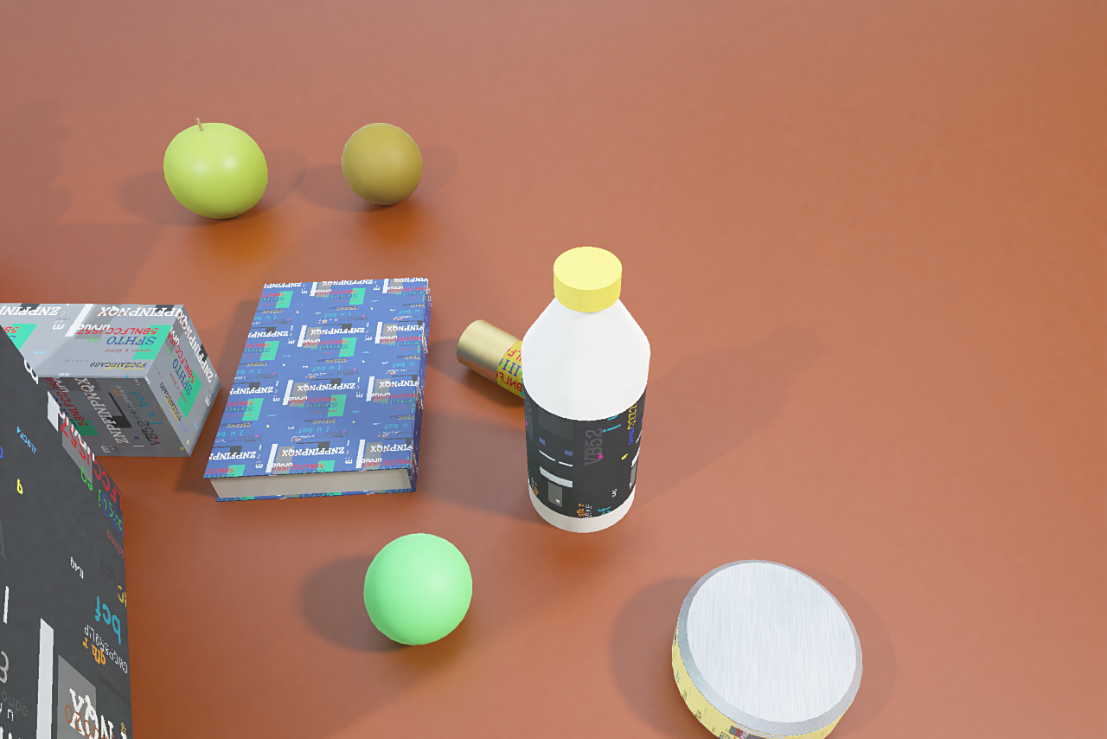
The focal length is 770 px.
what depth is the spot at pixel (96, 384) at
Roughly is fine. 0.43m
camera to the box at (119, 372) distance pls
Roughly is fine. 0.43m
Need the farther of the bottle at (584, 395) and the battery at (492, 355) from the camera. the battery
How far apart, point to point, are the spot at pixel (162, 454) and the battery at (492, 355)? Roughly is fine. 0.21m
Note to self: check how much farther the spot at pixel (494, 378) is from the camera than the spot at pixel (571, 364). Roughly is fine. 0.15m
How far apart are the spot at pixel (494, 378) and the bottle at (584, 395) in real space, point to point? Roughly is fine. 0.16m
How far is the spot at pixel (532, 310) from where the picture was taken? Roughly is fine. 0.57m
